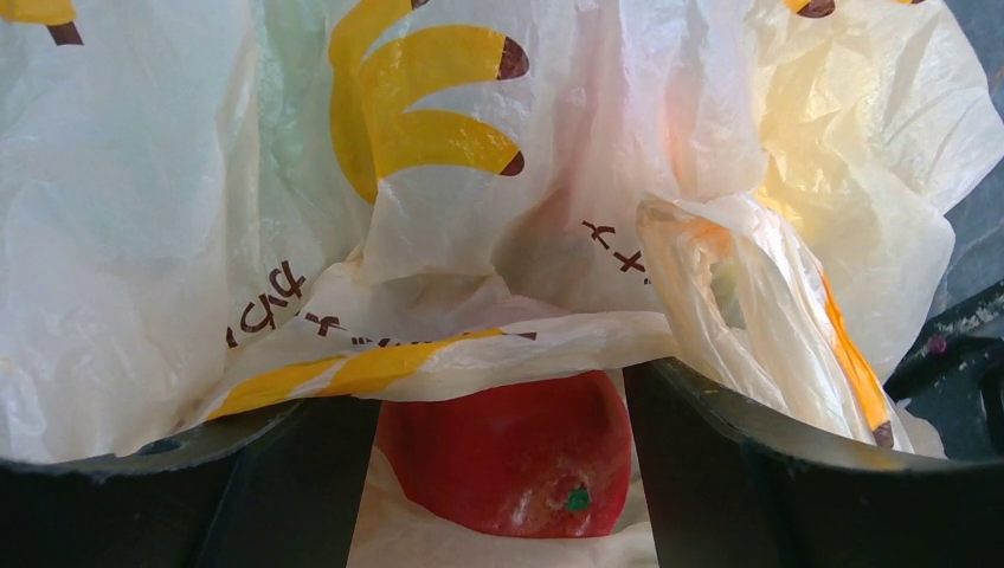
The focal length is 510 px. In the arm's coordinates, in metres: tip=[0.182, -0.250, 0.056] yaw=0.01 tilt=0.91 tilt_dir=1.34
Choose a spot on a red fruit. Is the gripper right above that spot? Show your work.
Red fruit: at (510, 454)
Spot straight below the gripper: (503, 349)
Offset right in the image ≈ -0.006 m
Offset up in the image ≈ -0.022 m
Image right, in the arm's axes = (cos(yaw), sin(yaw)) = (cos(0.01), sin(0.01)) = (1.000, 0.010)
Image up, in the arm's axes = (-sin(yaw), cos(yaw)) = (-0.010, 1.000)
Move = offset right × image right + offset up × image up = -0.006 × (1.000, 0.010) + (-0.022) × (-0.010, 1.000) = (-0.006, -0.022) m
New position = tip + move = (0.182, -0.250) + (-0.006, -0.022) = (0.176, -0.272) m
Distance to move = √((-0.006)² + (-0.022)²) = 0.023 m
Lined up (within 0.02 m)? 0.023 ≥ 0.02, so no
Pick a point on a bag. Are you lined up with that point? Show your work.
Bag: at (315, 178)
Spot straight below the gripper: (503, 349)
Offset right in the image ≈ -0.052 m
Offset up in the image ≈ 0.049 m
Image right, in the arm's axes = (cos(yaw), sin(yaw)) = (cos(0.01), sin(0.01)) = (1.000, 0.010)
Image up, in the arm's axes = (-sin(yaw), cos(yaw)) = (-0.010, 1.000)
Move = offset right × image right + offset up × image up = -0.052 × (1.000, 0.010) + 0.049 × (-0.010, 1.000) = (-0.052, 0.048) m
New position = tip + move = (0.182, -0.250) + (-0.052, 0.048) = (0.130, -0.202) m
Distance to move = √((-0.052)² + 0.048²) = 0.071 m
Lined up (within 0.02 m)? 0.071 ≥ 0.02, so no
